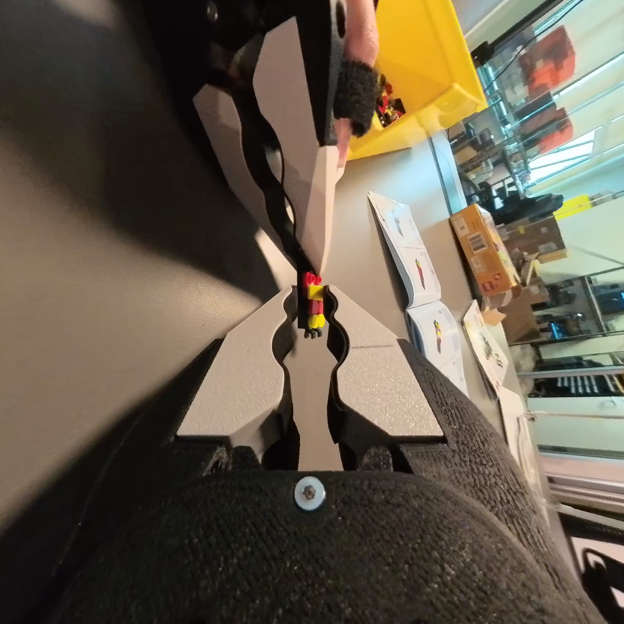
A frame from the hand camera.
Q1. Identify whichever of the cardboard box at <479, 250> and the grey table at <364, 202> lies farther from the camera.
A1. cardboard box

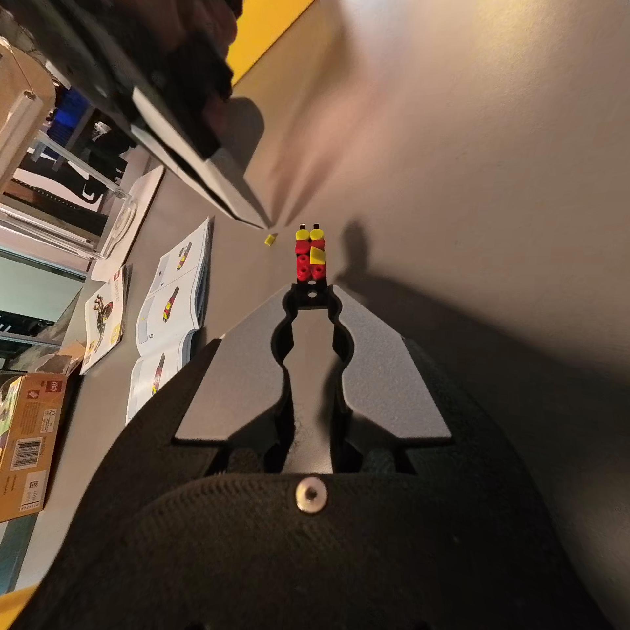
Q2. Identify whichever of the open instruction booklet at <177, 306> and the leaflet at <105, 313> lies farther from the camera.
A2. leaflet

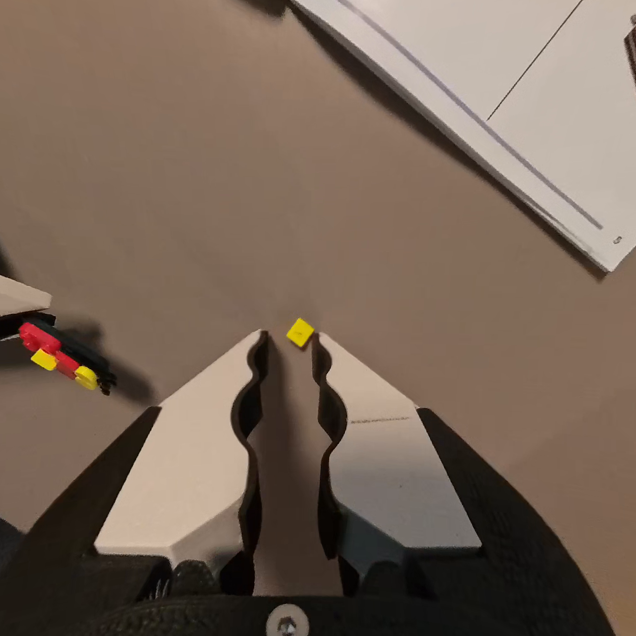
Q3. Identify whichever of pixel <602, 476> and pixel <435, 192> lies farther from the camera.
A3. pixel <602, 476>

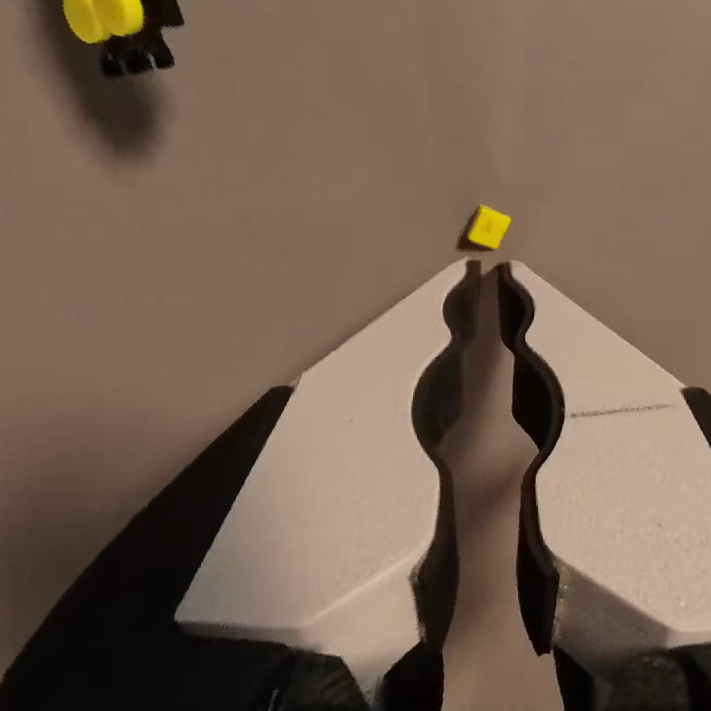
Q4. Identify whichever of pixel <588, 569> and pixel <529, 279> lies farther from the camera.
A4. pixel <529, 279>

